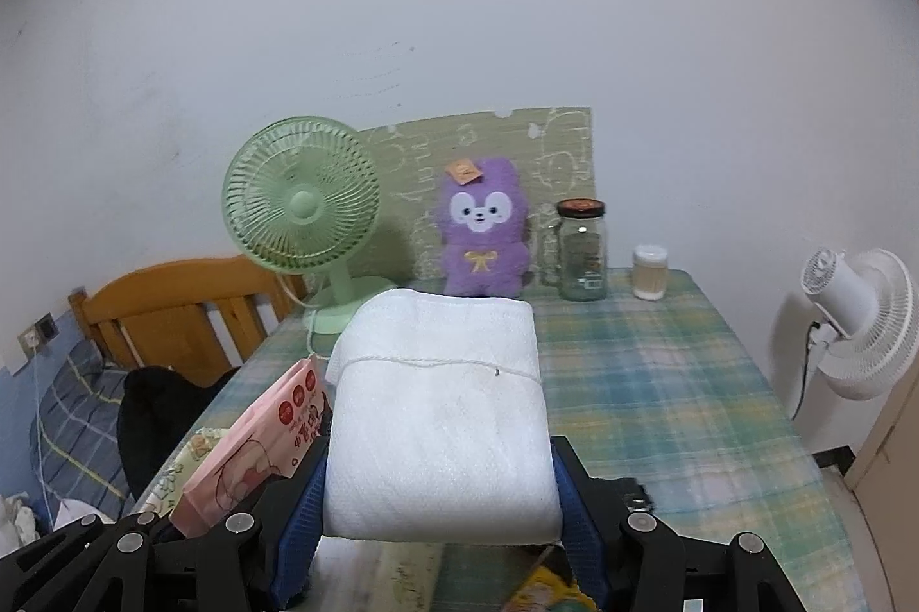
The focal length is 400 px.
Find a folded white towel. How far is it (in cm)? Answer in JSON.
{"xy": [441, 410], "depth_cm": 11.0}
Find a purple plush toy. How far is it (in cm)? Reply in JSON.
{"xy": [484, 237], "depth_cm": 54.9}
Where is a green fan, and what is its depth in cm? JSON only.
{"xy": [301, 204], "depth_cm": 44.0}
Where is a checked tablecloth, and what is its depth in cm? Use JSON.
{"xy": [669, 391], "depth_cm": 36.6}
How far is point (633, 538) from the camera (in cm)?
6.8
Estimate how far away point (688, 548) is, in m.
0.07
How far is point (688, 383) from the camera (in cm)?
36.7
